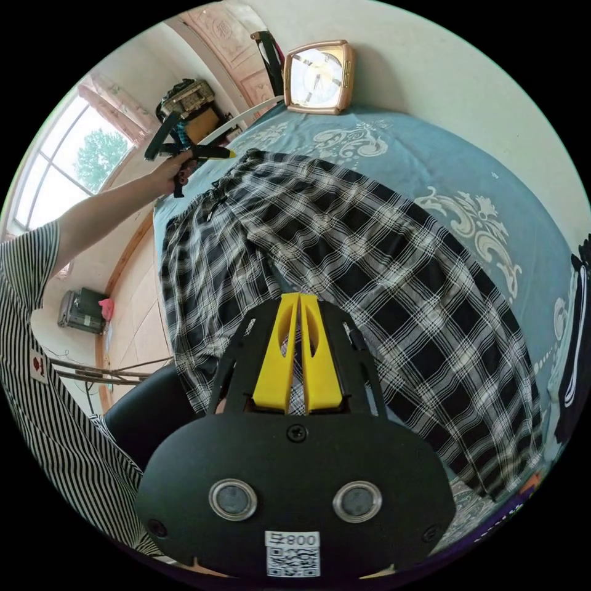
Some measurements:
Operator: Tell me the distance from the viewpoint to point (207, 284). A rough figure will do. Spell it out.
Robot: Two hundred ninety-one millimetres.
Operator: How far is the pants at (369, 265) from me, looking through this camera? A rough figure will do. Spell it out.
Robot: One hundred ninety-nine millimetres.
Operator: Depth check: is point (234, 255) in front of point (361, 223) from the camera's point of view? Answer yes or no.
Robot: No.
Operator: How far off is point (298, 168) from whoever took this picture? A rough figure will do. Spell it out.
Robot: Three hundred millimetres.
